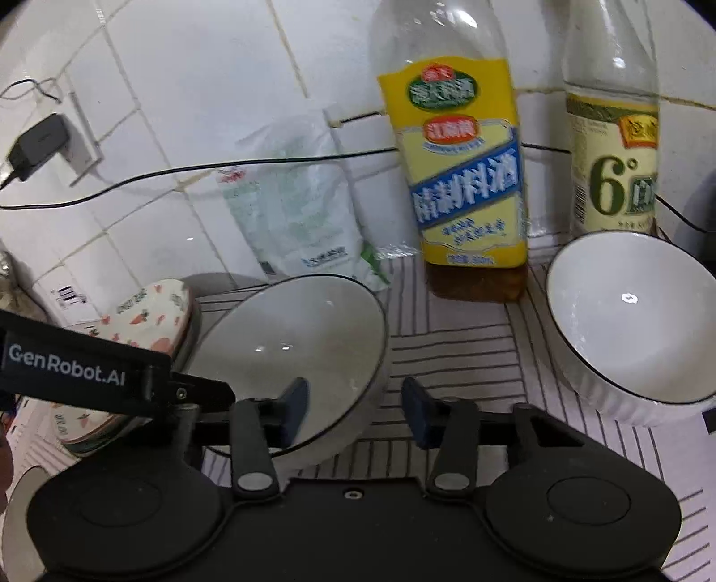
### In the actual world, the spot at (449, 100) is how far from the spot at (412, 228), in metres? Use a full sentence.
A straight line from the spot at (449, 100) to the spot at (412, 228) would be 0.143 metres long.

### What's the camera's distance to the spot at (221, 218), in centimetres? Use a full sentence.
From the viewpoint of this photo, the spot at (221, 218) is 30.0 centimetres away.

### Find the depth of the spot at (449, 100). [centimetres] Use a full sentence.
The distance between the lens and the spot at (449, 100) is 14.2 centimetres.

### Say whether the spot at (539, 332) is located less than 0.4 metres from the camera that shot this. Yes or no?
Yes

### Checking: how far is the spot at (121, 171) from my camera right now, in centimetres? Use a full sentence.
The camera is separated from the spot at (121, 171) by 26.6 centimetres.

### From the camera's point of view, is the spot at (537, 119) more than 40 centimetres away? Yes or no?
No

